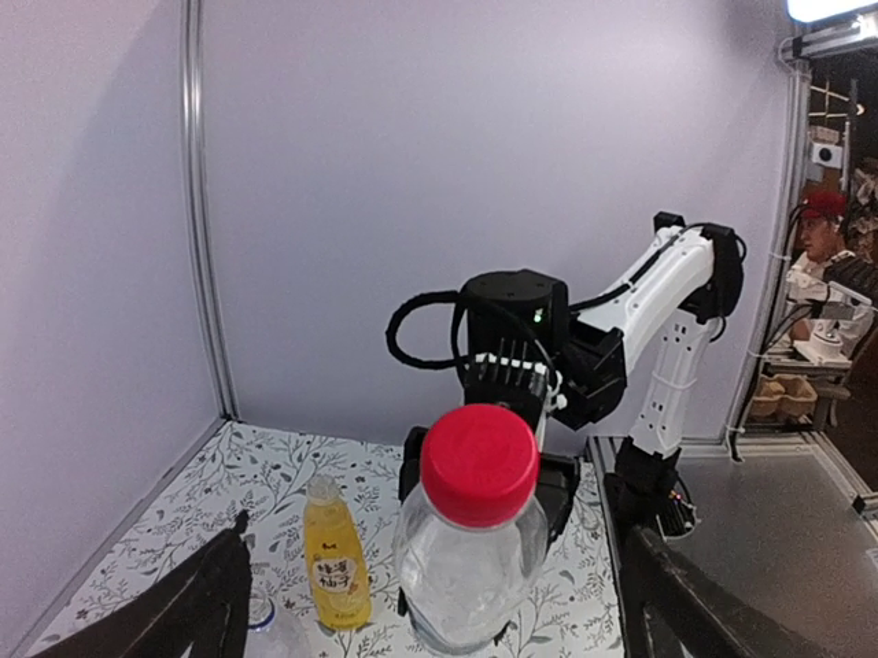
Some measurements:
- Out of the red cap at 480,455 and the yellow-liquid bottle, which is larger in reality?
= yellow-liquid bottle
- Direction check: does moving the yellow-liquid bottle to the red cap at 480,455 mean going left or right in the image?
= right
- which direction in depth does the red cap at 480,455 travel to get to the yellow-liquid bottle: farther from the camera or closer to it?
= farther
